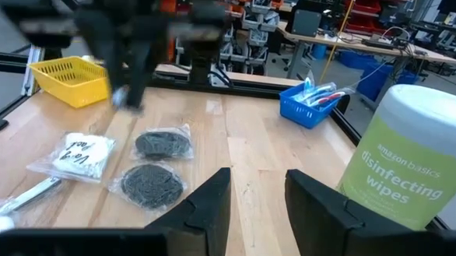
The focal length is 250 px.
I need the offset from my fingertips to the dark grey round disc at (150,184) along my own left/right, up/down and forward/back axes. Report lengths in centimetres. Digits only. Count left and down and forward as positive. (13.3, 14.7, 23.0)
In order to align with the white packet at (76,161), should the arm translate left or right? left
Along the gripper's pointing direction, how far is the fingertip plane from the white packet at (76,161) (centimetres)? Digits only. 23.6
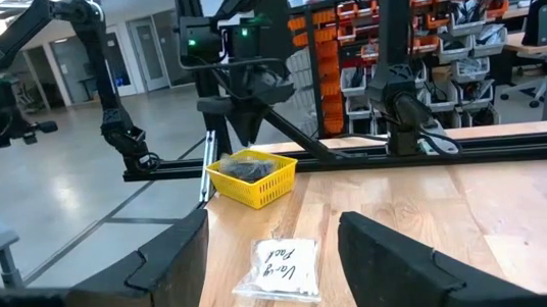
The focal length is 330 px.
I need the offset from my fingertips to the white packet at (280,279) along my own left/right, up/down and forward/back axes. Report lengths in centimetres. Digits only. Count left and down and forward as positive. (-3.8, 21.0, 22.5)
